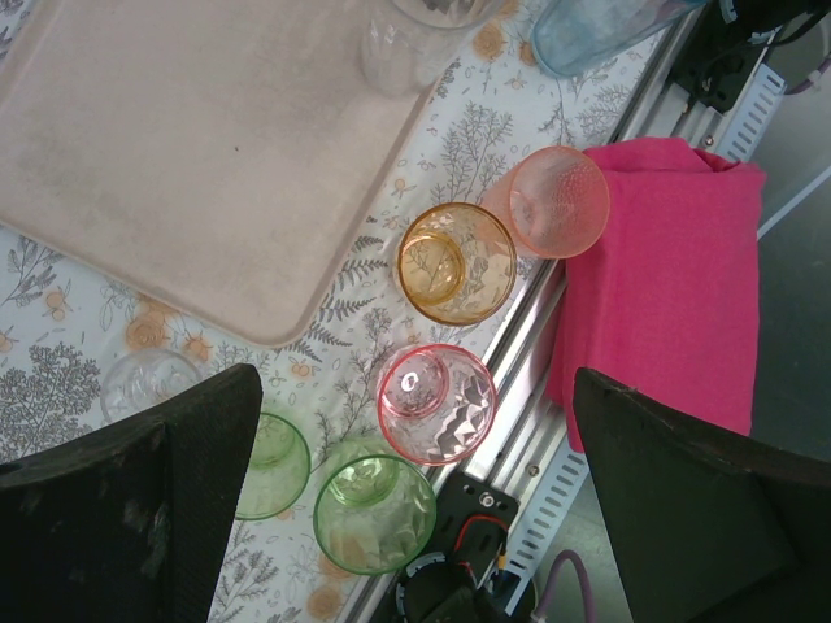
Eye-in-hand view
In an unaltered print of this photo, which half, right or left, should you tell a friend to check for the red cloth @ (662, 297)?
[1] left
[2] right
[2] right
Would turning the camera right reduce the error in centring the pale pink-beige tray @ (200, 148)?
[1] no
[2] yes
[1] no
